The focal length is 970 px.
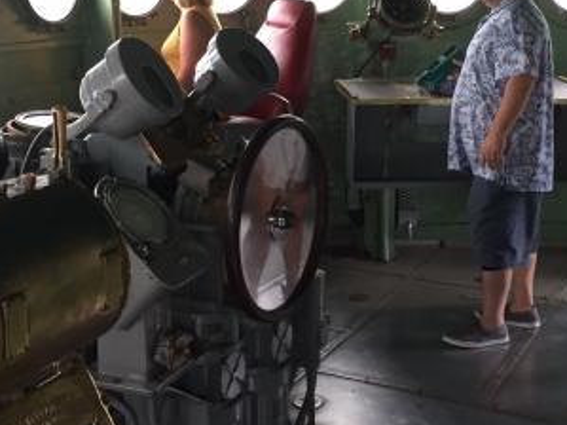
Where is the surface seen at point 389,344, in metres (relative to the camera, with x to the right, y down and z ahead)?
(0.45, 0.56, 4.19)

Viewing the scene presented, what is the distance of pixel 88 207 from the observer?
1.64 metres

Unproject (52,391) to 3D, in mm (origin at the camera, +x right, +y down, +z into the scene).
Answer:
(-398, 307, 1701)

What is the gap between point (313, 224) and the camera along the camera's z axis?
2611 mm

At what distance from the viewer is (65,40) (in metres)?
4.66

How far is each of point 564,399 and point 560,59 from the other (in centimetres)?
245

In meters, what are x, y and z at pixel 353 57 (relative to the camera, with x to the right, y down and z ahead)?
(0.40, -0.89, 5.55)

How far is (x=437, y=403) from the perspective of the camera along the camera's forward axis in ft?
11.9

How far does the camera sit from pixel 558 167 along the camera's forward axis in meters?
4.91

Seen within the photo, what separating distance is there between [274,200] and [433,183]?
2.68 meters

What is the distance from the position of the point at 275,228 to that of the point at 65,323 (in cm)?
91

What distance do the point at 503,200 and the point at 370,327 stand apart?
920mm

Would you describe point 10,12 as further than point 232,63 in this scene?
Yes

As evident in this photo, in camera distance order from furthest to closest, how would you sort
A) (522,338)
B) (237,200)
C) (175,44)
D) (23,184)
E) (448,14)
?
(448,14) → (522,338) → (175,44) → (237,200) → (23,184)

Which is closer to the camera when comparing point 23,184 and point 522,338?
point 23,184

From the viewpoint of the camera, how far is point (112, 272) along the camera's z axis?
1647mm

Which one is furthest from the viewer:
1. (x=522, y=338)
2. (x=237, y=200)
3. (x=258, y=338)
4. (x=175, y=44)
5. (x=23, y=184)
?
(x=522, y=338)

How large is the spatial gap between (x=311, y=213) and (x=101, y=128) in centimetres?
69

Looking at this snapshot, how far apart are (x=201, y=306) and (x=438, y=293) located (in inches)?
101

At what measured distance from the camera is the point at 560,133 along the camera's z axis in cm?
486

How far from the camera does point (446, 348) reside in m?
4.13

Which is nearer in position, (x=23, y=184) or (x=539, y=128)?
(x=23, y=184)

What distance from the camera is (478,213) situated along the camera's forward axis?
3.87 meters
